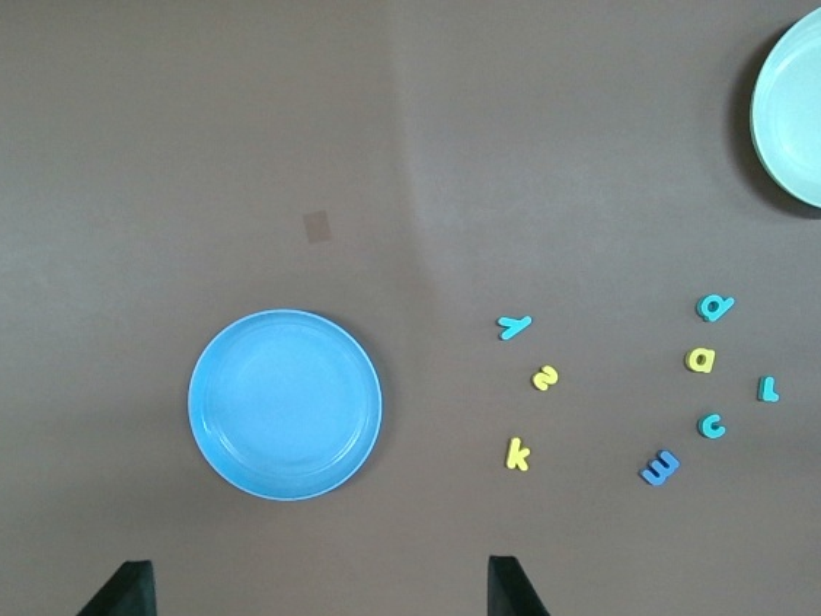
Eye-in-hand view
The width across the blue plate near column 286, row 389 works out to 197 mm.
The estimated depth of the blue plate near column 286, row 389 from the camera is 593 mm.
